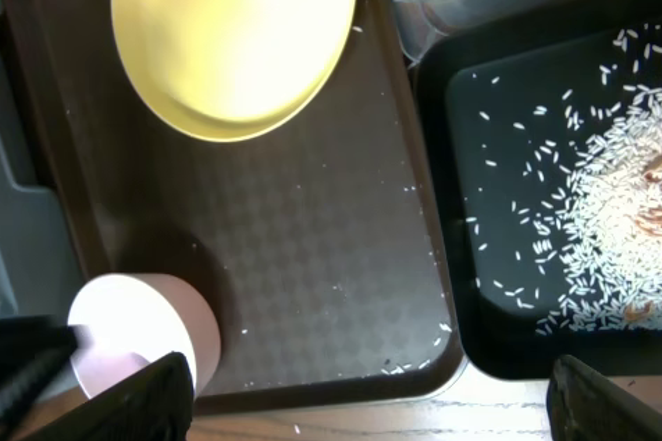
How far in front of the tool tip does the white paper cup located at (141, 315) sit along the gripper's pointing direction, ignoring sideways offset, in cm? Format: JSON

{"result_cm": 21.2}

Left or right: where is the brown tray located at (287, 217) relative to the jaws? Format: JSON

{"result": "left"}

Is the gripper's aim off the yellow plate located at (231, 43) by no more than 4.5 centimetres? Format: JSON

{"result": false}

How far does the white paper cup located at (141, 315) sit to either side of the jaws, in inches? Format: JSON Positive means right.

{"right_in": -6.8}

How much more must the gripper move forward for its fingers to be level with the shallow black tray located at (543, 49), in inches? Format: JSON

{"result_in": 7.8}

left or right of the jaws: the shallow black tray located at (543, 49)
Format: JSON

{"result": "right"}

